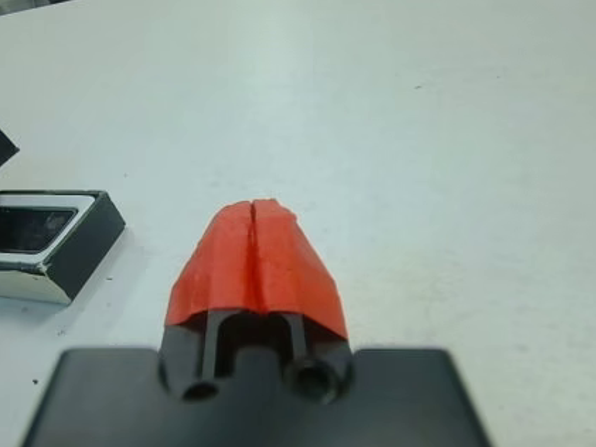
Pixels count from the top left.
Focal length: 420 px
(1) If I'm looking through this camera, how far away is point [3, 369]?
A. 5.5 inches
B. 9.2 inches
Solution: A.
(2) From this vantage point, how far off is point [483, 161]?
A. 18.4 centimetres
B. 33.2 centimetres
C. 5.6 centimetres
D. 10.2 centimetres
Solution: A.
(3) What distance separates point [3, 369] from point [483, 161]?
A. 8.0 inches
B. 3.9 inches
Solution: A.
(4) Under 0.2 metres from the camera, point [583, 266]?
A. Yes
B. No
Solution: A.
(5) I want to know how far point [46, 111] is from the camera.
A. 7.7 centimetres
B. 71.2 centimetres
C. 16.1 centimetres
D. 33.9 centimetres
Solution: D.
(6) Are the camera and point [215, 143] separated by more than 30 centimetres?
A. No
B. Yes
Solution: A.
